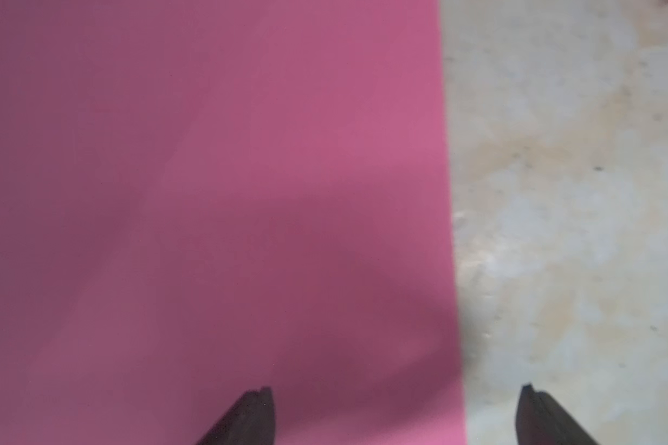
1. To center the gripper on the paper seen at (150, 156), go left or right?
left
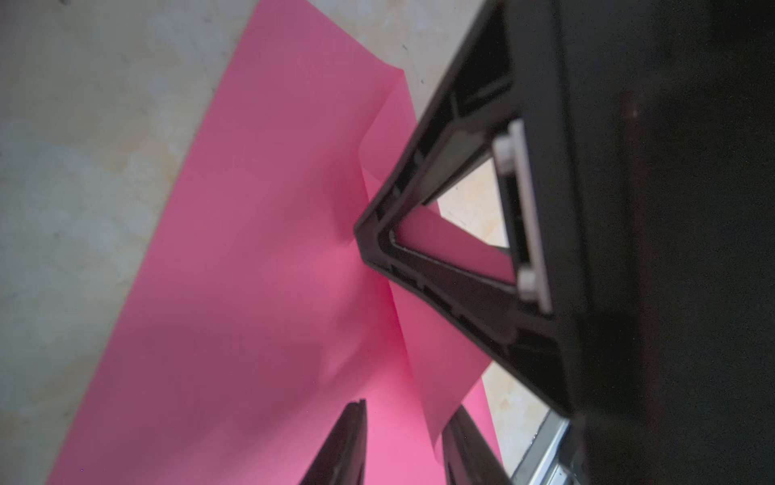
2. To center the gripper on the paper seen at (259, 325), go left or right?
left
